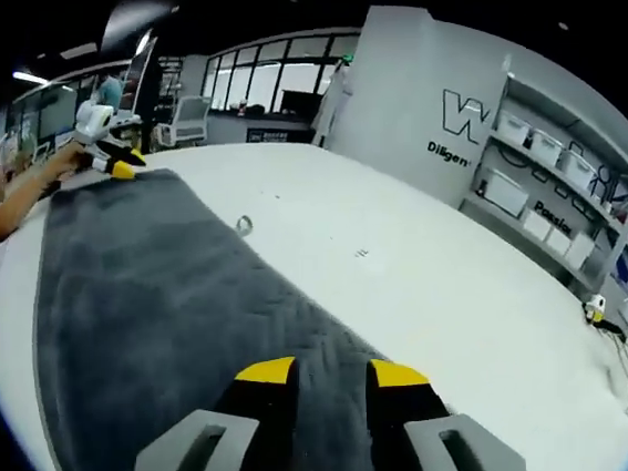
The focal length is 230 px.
**If I'm looking through this camera, how far away is the spot at (165, 299)? Roughly is fine. Spell it out.**
Seven inches.

**What distance separates the spot at (460, 84) from the camera? Roughly is fine. Spell it out.**
Sixty-seven inches.

**The spot at (379, 275) to the spot at (165, 299), how far? Roughly is fine. Spell it out.**
Ten inches.

